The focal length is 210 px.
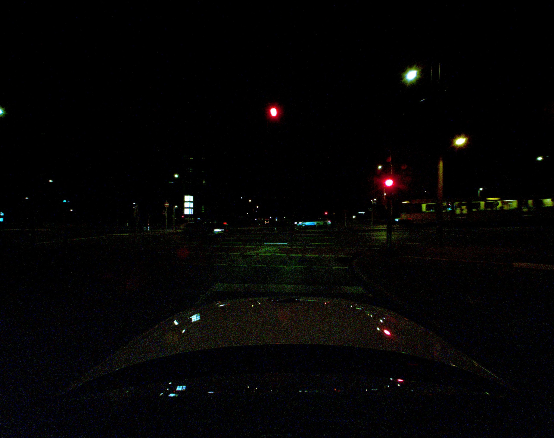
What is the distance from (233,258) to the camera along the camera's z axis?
323 inches

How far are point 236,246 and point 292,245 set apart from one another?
3260mm

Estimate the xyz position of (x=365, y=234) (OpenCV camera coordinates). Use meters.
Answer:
(7.58, 1.50, 18.65)

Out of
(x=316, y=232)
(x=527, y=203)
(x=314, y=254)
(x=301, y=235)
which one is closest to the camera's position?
(x=314, y=254)

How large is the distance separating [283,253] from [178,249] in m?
5.74

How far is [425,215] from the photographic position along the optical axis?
2500 centimetres

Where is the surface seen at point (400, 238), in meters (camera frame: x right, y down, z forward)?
(8.96, 1.52, 15.52)

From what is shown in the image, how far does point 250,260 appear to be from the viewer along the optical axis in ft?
25.7

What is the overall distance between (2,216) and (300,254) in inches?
3506

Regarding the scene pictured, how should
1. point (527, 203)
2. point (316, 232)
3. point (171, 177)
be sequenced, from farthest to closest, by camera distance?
1. point (171, 177)
2. point (527, 203)
3. point (316, 232)

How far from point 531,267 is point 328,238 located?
11.0 metres

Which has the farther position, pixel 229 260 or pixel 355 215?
pixel 355 215

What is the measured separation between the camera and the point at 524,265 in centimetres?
590

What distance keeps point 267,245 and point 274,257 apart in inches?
169

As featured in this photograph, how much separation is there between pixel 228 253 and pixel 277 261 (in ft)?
9.14

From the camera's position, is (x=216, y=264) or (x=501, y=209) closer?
(x=216, y=264)

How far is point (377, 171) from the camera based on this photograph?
5057 cm

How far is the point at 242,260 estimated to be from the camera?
7.83 m

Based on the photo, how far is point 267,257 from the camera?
28.0ft

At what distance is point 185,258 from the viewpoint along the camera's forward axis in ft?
27.4

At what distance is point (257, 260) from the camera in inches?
308

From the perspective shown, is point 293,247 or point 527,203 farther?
point 527,203

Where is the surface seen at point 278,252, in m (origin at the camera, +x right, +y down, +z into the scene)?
(-0.11, 1.62, 9.83)
